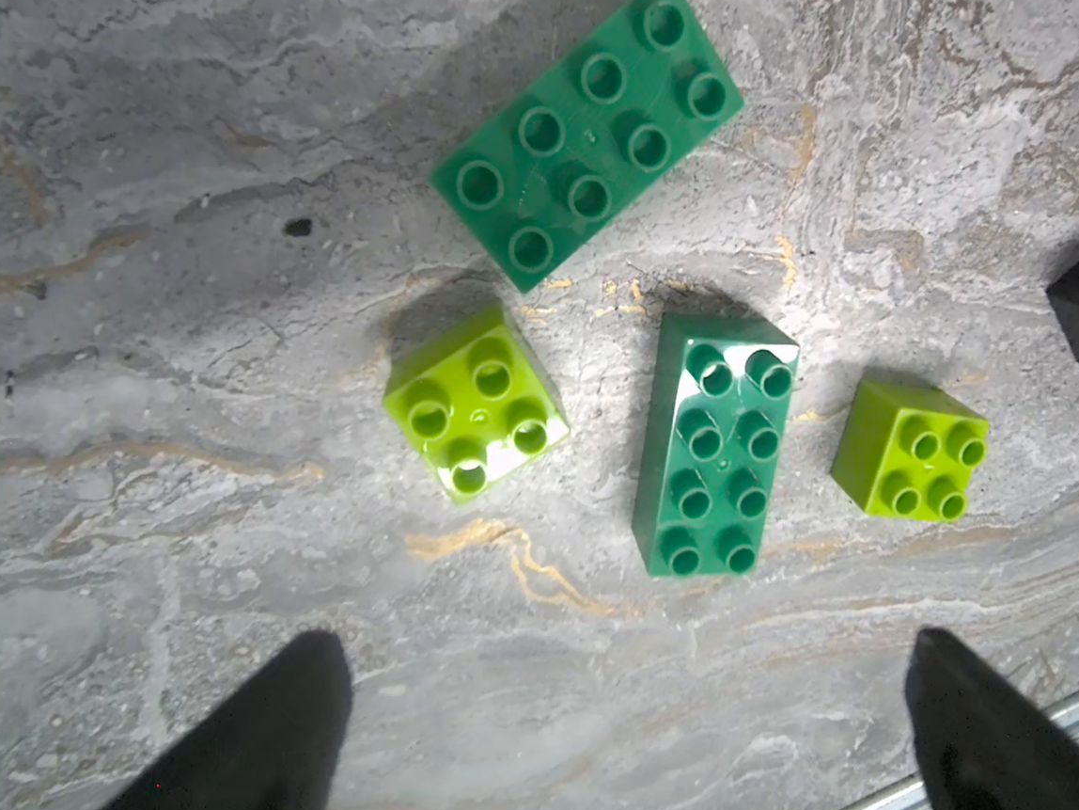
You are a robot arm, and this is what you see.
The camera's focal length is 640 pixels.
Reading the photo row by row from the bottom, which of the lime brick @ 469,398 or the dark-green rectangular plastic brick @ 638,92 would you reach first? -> the lime brick
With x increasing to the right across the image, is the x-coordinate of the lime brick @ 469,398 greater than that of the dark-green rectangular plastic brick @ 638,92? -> no
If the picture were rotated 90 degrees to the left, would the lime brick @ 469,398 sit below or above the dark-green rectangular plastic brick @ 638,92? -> below
